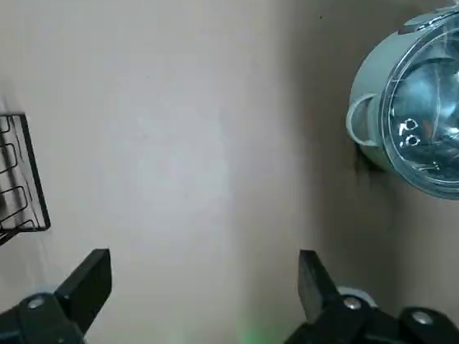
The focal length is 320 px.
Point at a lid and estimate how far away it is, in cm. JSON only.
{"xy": [433, 97], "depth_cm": 49.2}
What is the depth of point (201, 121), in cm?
56.0
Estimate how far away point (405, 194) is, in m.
0.568
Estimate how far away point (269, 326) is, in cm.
64.7
